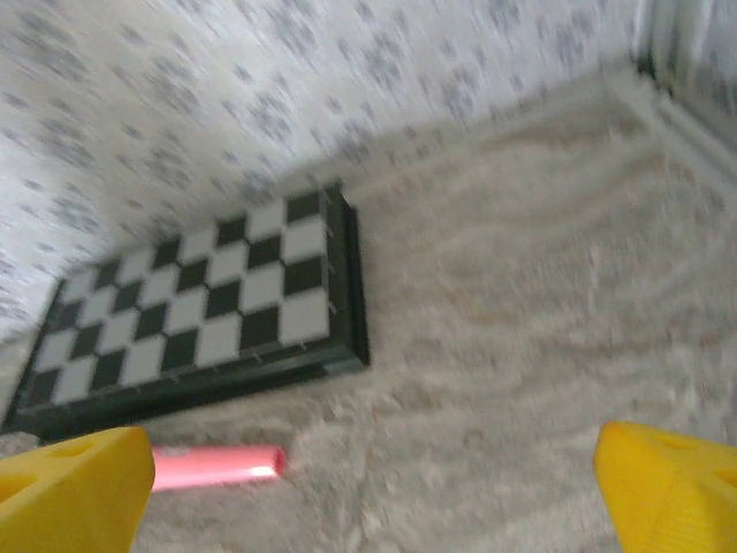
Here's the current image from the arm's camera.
In this image, the depth of the surface at (577, 466) is roughly 27.1 cm.
The range from the camera to the surface at (435, 384) is 33.1 cm.
The depth of the surface at (164, 477) is 33.7 cm.
The actual distance between the surface at (577, 466) and the surface at (164, 477) is close to 29.2 cm.
Along the camera's viewing axis, the surface at (44, 36) is 33.6 cm out.
In the real scene, the surface at (44, 36) and the surface at (519, 326) are separated by 41.7 cm, point to point.
The vector from the surface at (377, 36) to the surface at (575, 260) has a length of 24.8 cm.
